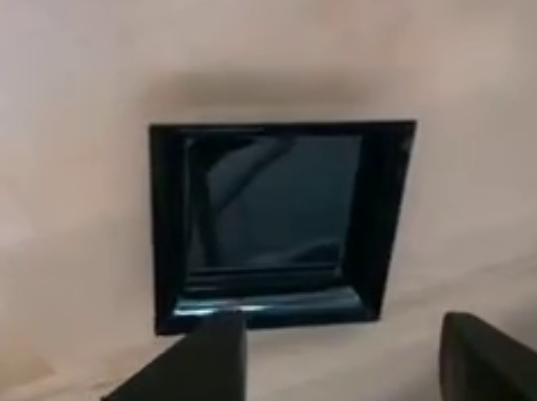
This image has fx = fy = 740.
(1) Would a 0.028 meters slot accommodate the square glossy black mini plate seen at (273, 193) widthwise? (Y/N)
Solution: N
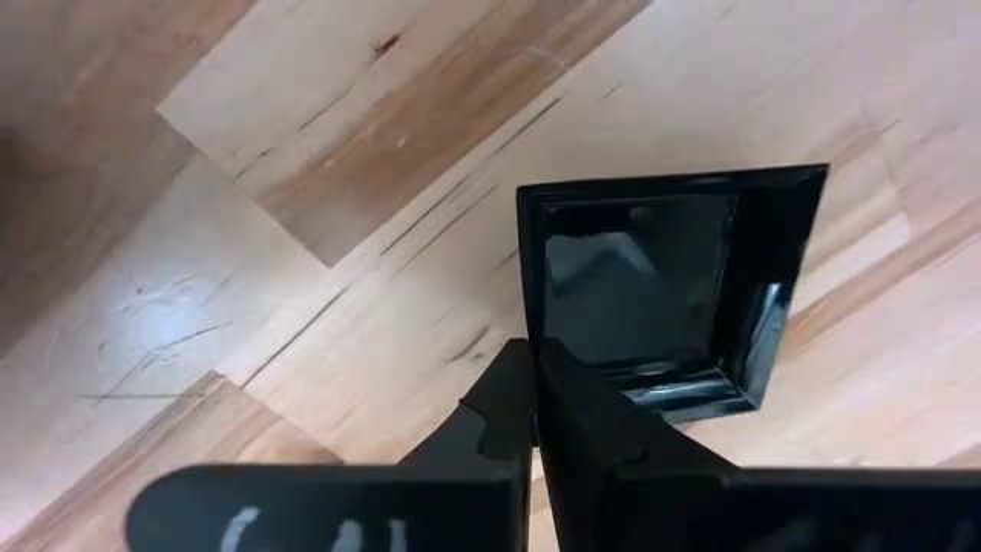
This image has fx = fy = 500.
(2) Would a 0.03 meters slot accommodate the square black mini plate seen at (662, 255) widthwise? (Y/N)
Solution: N
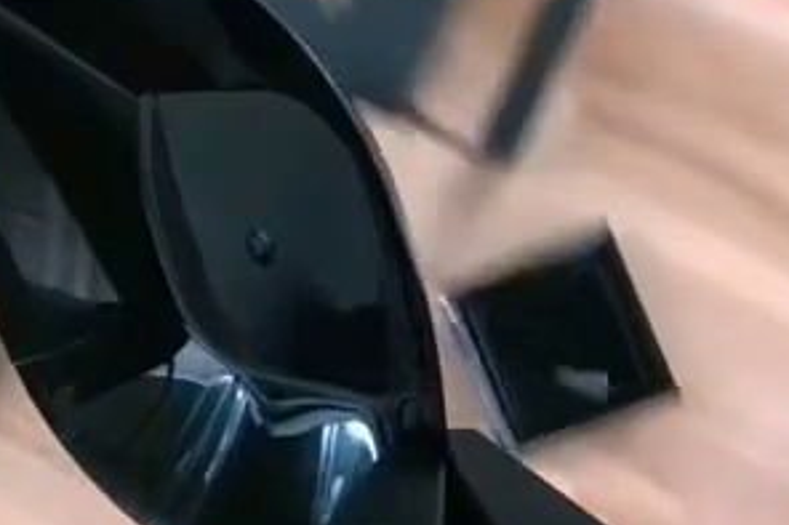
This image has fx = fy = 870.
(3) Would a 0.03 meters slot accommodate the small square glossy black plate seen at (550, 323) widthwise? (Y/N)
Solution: N
